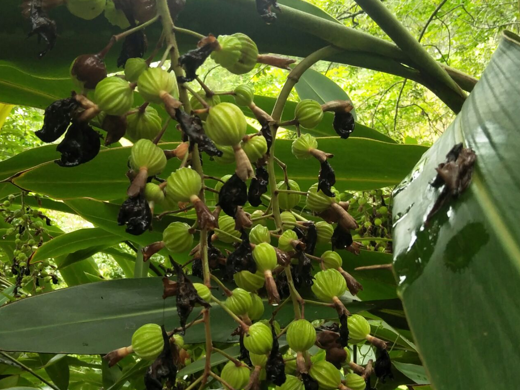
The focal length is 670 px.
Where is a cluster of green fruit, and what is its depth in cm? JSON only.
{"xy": [28, 244], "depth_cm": 77.7}
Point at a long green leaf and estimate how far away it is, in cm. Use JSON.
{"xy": [82, 319], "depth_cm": 45.0}
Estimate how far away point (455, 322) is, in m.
0.228
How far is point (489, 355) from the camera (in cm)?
22.0
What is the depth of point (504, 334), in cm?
22.2
